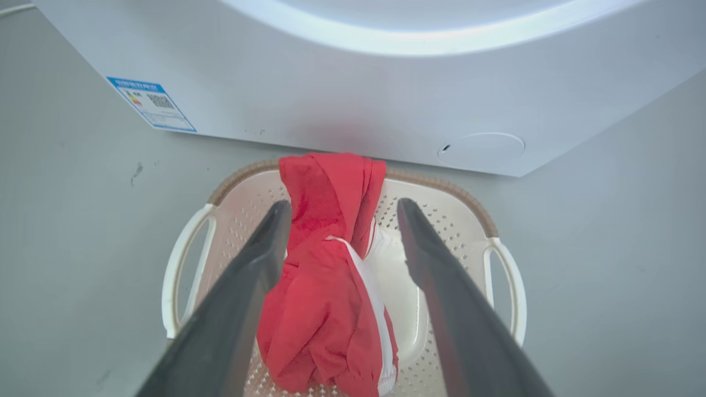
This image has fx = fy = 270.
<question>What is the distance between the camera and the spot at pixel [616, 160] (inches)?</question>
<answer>It's about 20.7 in away.</answer>
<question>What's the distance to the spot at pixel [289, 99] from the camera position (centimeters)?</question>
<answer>It's roughly 32.5 cm from the lens.</answer>
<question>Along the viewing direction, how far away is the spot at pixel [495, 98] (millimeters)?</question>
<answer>Close to 285 mm.</answer>
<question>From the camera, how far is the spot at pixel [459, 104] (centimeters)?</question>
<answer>Around 30.1 cm.</answer>
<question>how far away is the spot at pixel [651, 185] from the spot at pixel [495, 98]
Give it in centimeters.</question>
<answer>Around 51.1 cm, point to point.</answer>
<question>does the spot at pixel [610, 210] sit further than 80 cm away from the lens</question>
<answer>No</answer>
